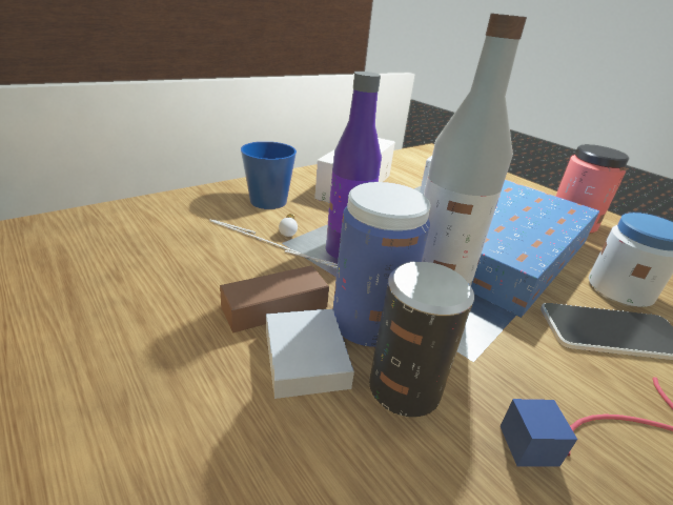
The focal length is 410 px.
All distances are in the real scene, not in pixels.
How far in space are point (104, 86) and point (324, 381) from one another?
60.5 centimetres

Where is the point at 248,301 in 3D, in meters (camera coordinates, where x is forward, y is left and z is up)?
(0.420, 0.089, -0.050)

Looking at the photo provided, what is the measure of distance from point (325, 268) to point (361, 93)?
0.217m

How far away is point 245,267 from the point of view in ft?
1.724

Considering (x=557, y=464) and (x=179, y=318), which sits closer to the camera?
(x=557, y=464)

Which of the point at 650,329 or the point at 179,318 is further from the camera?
the point at 650,329

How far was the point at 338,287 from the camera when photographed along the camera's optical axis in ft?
1.353

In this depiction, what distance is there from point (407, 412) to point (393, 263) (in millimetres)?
127

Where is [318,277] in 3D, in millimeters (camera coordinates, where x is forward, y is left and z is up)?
(466, 21, -28)

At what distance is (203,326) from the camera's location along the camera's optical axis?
1.407ft

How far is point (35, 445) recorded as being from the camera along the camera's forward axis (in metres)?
0.307

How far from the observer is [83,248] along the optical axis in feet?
1.736

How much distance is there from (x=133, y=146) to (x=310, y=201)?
13.07 inches

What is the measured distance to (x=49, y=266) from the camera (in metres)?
0.491

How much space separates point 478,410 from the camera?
0.369m

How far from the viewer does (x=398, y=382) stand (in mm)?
336

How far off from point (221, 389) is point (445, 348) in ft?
0.644

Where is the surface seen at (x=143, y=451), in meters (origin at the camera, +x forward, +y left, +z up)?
(0.310, 0.145, -0.149)

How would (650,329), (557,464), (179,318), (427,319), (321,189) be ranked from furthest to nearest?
(321,189)
(650,329)
(179,318)
(557,464)
(427,319)

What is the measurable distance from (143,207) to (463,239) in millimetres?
479

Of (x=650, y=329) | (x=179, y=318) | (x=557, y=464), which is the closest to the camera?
(x=557, y=464)

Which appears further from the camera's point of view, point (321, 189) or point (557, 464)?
point (321, 189)

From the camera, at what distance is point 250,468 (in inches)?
12.07
